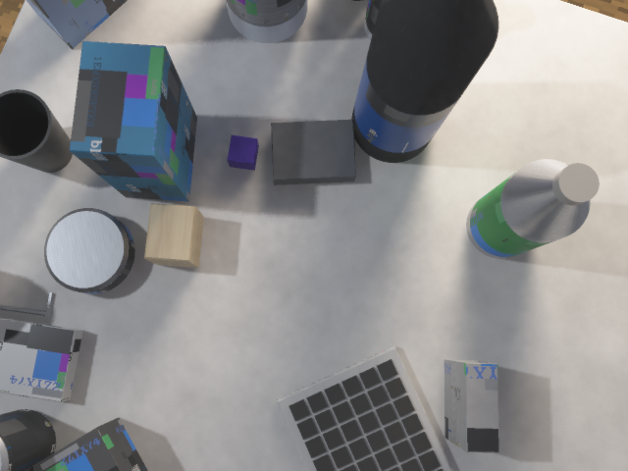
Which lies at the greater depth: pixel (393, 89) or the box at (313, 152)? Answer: The box at (313, 152).
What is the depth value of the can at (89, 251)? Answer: 66.0 cm.
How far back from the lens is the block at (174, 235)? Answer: 64.0 cm.
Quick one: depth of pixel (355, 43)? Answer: 73.7 cm.
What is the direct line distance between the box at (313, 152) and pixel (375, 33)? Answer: 20.2 cm.
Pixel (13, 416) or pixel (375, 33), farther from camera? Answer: Pixel (13, 416).
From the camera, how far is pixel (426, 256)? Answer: 70.4 cm.
